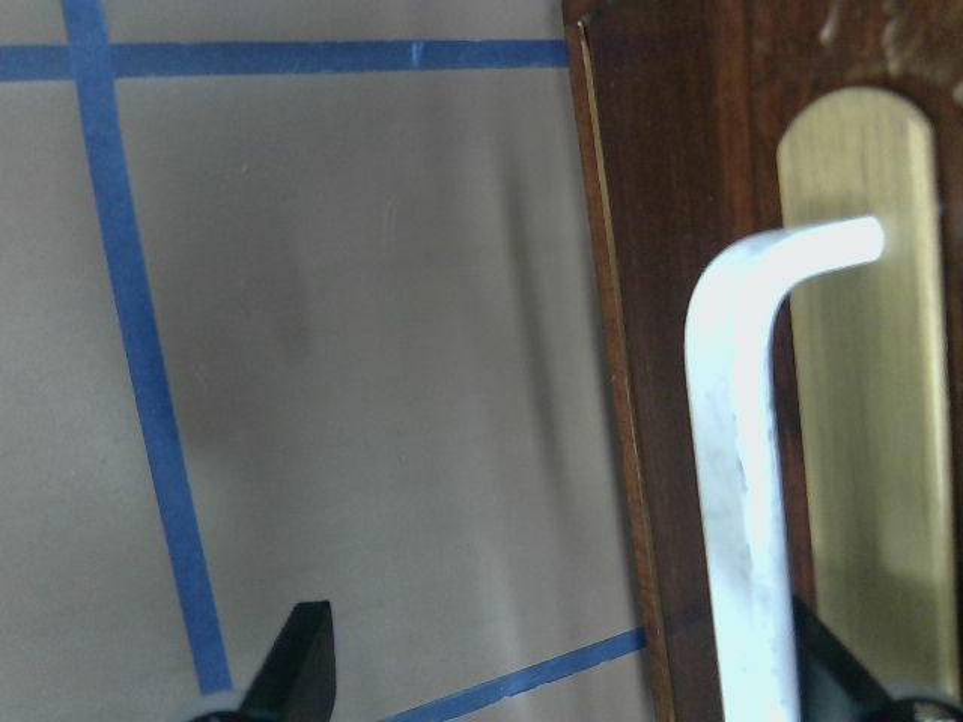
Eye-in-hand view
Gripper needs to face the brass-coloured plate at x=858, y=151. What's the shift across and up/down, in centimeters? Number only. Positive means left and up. [-6.6, 10.3]
